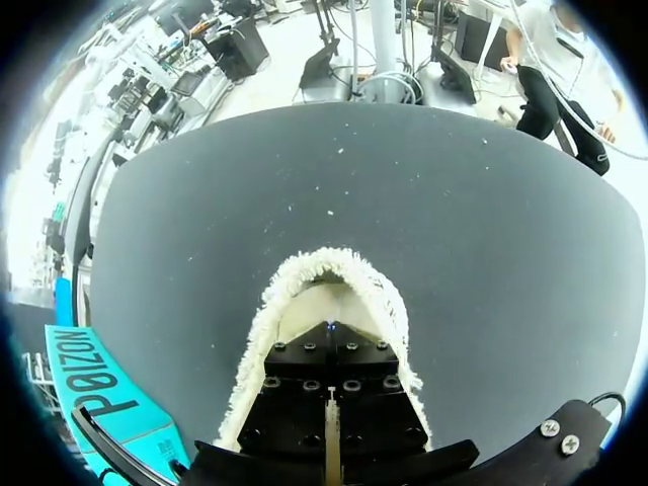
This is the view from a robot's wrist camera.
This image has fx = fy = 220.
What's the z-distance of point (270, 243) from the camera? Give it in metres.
0.148 m
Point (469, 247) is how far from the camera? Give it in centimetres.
12.0 cm
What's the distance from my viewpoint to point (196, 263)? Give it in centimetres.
16.0 cm
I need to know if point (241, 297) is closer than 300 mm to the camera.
yes
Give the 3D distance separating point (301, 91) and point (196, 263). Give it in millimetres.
886 mm
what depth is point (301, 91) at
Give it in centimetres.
72.3 cm
